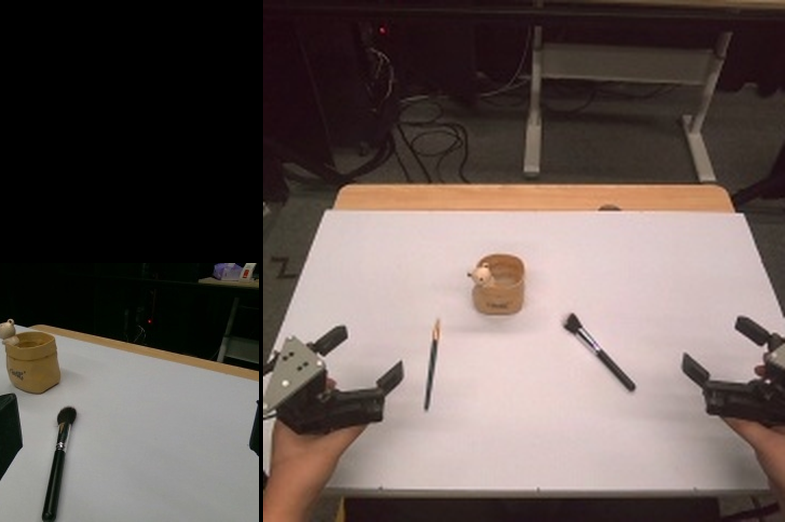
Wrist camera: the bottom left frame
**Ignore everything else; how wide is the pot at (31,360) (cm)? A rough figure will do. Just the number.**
8

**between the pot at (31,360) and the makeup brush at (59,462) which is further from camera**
pot

